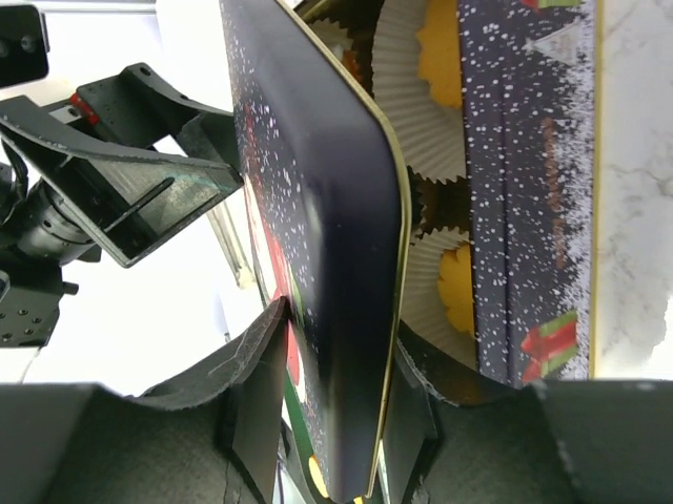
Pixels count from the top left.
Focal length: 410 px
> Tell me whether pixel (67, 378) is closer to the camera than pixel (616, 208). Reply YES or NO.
NO.
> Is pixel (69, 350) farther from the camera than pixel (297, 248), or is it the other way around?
In terms of distance to the camera, between pixel (69, 350) and pixel (297, 248) the larger belongs to pixel (69, 350).
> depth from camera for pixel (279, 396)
Pixel (279, 396) lies at roughly 11.7 centimetres from the camera.
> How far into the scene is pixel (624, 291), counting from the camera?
The depth of pixel (624, 291) is 13.3 centimetres.
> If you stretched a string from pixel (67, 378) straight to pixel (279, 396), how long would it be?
Straight-line distance, pixel (67, 378) to pixel (279, 396): 93.5 centimetres.
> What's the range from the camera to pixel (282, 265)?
Pixel (282, 265) has a depth from the camera of 13.8 centimetres.
